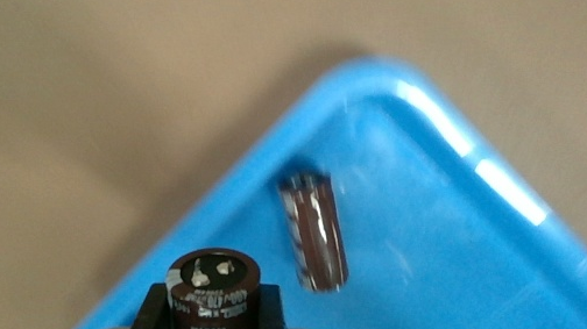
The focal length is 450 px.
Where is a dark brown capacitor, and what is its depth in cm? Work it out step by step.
Location: (306, 194)
Endpoints: (302, 173), (327, 290)
Size in the image = √((327 − 302)² + (290 − 173)²) = 120 px
Actual size ≈ 6.4 cm
Depth = focal length × actual size / size in the image = 450 × 6.4 / 120 = 24.0 cm
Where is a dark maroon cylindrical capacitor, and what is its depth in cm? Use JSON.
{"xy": [211, 281], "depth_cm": 14.2}
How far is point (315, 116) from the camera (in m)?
0.21
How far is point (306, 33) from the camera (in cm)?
23.5
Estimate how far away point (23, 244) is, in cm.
27.4
